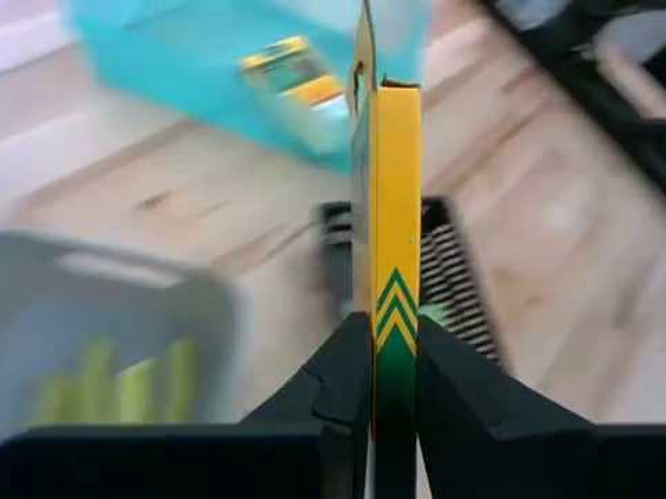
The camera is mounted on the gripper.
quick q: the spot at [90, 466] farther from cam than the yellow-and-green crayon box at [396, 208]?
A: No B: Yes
A
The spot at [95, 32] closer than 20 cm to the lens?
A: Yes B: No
B
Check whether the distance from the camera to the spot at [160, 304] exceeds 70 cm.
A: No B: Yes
A
